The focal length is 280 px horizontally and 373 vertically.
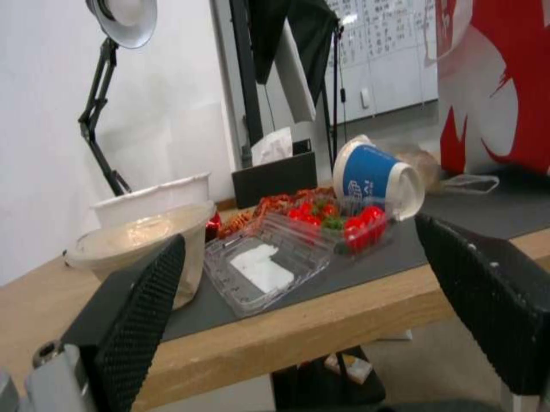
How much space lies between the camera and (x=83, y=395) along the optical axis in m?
0.064

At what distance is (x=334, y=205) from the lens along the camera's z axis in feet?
1.351

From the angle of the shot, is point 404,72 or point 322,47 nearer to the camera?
point 322,47

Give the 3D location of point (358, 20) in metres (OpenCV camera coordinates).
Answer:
(0.734, -1.286, 2.499)

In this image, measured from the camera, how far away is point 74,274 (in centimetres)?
51.9

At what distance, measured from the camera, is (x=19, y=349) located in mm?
283

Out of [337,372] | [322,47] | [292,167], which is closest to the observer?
[292,167]

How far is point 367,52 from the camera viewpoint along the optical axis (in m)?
2.539

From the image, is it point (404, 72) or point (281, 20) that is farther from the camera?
point (404, 72)

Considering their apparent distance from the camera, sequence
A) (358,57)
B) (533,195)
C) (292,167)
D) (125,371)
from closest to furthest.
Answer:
(125,371), (533,195), (292,167), (358,57)

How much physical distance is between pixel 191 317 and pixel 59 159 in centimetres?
76.1

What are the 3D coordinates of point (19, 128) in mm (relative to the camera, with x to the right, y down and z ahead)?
(-703, -170, 747)

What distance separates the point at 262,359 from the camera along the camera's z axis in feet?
0.673

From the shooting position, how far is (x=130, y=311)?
79 millimetres

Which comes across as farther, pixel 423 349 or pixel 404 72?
pixel 404 72

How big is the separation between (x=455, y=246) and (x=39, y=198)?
1002 millimetres

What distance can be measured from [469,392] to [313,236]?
115.5 cm

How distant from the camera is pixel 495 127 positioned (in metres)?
0.392

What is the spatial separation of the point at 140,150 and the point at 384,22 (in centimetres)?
248.5

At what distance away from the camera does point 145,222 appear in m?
0.389

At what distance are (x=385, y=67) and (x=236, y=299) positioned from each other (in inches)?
108.47

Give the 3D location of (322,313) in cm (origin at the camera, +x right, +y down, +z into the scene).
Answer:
(3.6, 6.0, 21.8)

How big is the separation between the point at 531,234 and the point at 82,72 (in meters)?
0.962
